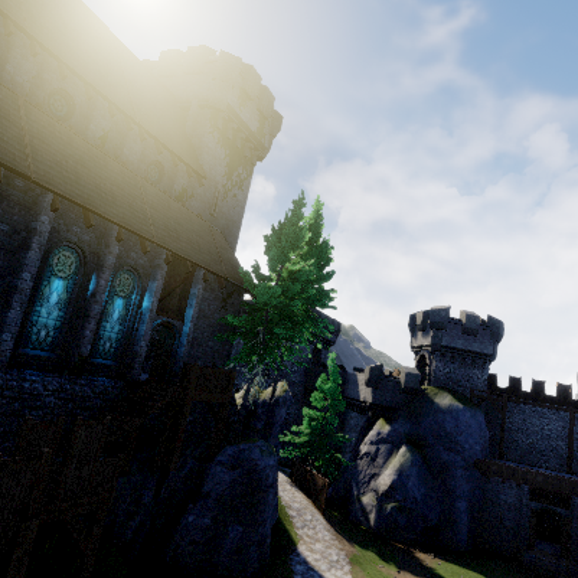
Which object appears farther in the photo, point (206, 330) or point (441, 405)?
point (441, 405)

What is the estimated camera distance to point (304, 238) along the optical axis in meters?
25.8

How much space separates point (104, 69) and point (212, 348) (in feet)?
48.7

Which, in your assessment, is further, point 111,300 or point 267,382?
point 267,382

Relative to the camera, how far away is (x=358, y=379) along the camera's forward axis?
1813 inches

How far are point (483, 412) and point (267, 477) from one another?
22979 mm

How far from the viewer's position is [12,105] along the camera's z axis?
15.6 m

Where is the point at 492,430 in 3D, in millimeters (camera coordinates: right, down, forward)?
(17882, 12321, 40132)

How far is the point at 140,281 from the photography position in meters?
20.2

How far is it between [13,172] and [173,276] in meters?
8.91

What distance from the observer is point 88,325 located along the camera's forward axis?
17.5 m

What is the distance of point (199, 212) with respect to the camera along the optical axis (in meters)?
28.4

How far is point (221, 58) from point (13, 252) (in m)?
19.3

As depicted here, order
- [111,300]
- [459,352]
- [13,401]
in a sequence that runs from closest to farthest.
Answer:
[13,401] < [111,300] < [459,352]

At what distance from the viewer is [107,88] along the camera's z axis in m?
21.2

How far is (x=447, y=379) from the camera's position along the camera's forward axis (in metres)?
39.7

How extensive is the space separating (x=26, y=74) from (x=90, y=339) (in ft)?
34.0

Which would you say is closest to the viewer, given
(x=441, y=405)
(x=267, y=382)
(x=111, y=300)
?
(x=111, y=300)

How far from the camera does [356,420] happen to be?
45.6 meters

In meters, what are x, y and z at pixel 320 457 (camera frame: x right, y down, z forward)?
(2.63, 13.52, 37.64)

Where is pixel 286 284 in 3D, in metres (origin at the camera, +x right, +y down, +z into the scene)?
(-0.11, -0.27, 24.65)

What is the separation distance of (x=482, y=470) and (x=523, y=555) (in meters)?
5.59

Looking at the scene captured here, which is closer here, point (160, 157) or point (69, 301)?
point (69, 301)
